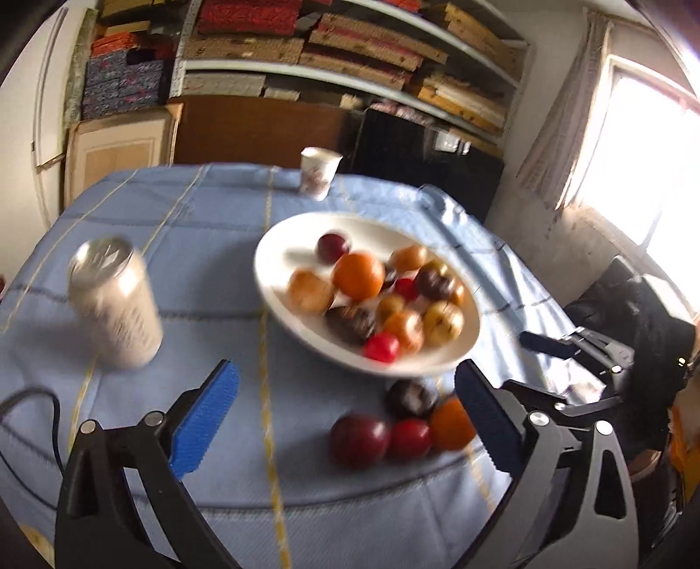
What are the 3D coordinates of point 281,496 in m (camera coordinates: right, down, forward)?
(-0.041, 0.132, 0.129)

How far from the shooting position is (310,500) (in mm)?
132

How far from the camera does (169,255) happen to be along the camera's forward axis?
26.6 cm

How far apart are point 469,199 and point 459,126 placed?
0.455m

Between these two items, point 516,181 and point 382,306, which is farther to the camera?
point 516,181

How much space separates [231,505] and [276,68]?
1.371 metres

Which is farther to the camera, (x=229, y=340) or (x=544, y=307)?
(x=544, y=307)

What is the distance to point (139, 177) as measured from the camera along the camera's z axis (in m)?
0.396

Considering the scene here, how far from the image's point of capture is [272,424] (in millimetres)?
168

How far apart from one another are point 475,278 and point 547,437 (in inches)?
15.53

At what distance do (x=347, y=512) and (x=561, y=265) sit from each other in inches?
62.97

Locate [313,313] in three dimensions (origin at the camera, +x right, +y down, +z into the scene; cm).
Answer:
(-2.9, 2.1, 23.3)

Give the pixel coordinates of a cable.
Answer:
(55, 419)

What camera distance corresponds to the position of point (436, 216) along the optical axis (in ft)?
1.853

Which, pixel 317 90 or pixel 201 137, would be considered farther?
pixel 317 90

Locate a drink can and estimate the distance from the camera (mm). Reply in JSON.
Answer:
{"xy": [114, 302], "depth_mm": 119}

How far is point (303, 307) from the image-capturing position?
227 mm

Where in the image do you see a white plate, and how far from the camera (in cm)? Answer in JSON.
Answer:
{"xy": [280, 249], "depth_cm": 29.3}

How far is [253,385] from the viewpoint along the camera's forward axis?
0.188 meters

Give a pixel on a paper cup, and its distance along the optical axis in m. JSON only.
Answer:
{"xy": [318, 175], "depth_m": 0.450}

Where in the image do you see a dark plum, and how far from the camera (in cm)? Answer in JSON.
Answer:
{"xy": [359, 439], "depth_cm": 14.6}

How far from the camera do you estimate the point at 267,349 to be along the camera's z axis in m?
0.216
